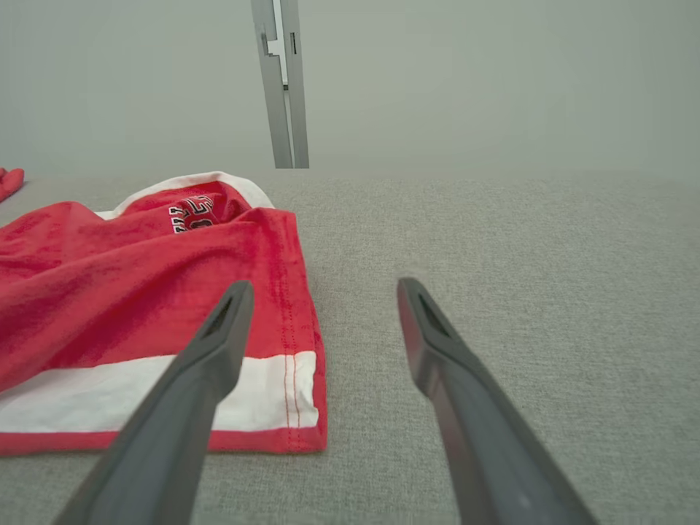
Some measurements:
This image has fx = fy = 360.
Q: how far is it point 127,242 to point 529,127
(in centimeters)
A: 71.4 cm.
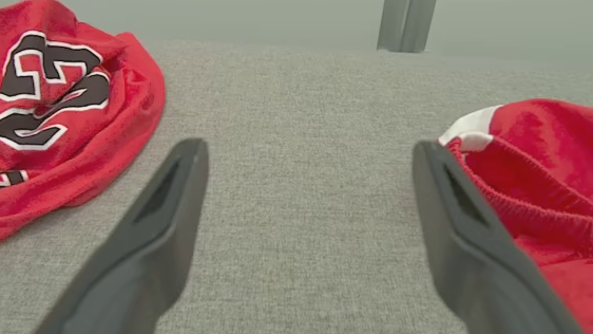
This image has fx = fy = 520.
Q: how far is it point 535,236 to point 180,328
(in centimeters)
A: 16.4 cm.
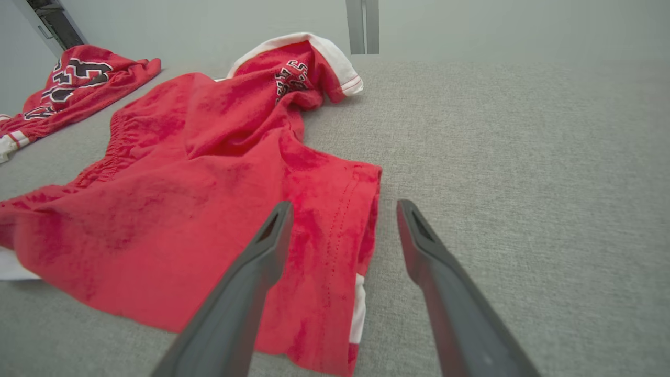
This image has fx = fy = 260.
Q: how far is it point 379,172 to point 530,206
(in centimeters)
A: 9.8 cm.
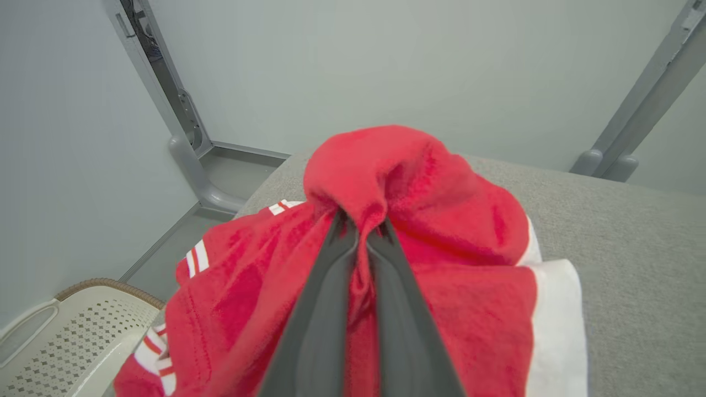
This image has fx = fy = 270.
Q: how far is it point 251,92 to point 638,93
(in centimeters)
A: 75.5 cm.
